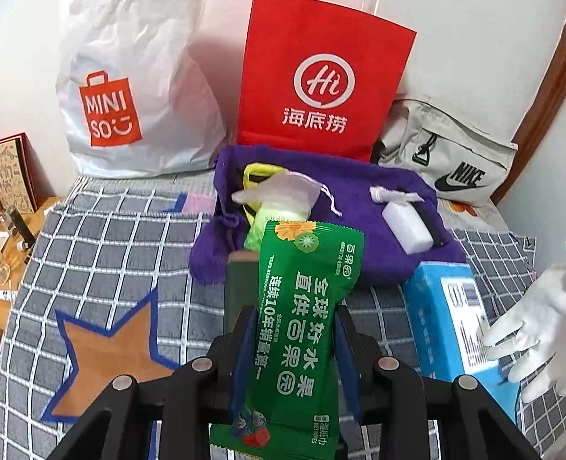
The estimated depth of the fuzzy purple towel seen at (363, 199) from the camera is forty-one centimetres.
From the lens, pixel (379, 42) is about twenty-nine centimetres away.
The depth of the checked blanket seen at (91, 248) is twenty-seven centimetres.
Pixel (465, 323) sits twenty-three centimetres from the camera.
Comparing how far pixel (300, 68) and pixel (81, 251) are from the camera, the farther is pixel (300, 68).
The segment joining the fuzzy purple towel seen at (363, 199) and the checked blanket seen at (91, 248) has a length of forty centimetres.
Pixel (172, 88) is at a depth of twenty-six centimetres.
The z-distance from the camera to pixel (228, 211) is thirty-one centimetres.
